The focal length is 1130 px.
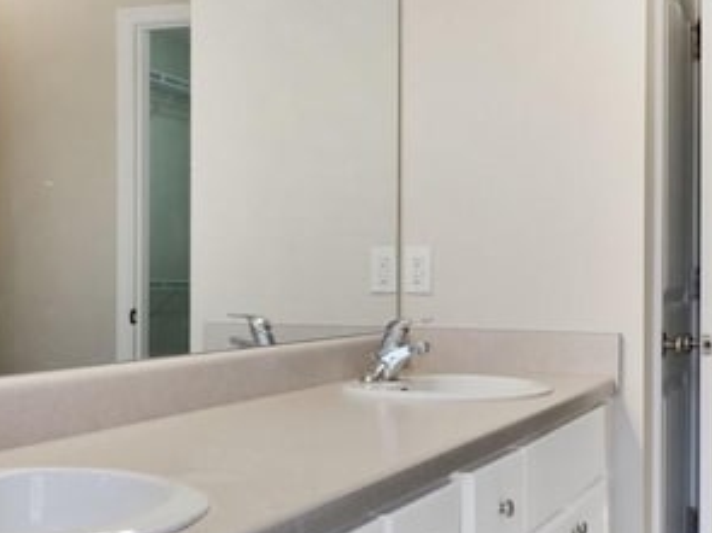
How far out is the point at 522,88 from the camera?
8.65 feet

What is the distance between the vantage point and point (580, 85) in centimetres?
258

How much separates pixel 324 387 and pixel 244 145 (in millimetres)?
521

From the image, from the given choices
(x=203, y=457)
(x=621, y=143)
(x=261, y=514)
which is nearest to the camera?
(x=261, y=514)

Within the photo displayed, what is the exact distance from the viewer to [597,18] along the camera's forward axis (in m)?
2.57

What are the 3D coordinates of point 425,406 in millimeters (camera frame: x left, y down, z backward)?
(-123, 246, -1976)

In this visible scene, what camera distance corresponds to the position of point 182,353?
6.32ft

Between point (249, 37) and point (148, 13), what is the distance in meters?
0.36

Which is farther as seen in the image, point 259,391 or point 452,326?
point 452,326

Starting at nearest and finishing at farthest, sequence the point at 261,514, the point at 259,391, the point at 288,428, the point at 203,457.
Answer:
the point at 261,514, the point at 203,457, the point at 288,428, the point at 259,391

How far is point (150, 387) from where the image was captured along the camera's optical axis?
1.77m

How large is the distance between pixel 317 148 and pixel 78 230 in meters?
0.85

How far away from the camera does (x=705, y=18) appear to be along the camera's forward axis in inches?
105

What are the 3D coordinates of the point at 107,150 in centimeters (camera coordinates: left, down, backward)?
(39, -18, -178)

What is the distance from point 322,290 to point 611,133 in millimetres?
739

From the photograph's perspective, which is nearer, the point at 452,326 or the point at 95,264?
the point at 95,264

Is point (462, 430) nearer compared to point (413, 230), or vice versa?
point (462, 430)

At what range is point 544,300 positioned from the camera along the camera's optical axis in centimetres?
260

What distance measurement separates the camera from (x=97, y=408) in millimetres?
1632

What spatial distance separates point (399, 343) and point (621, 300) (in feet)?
1.73

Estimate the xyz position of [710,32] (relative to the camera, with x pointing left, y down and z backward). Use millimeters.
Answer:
(-835, -550, -2681)

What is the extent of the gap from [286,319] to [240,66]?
0.51 metres

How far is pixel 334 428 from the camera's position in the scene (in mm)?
1687
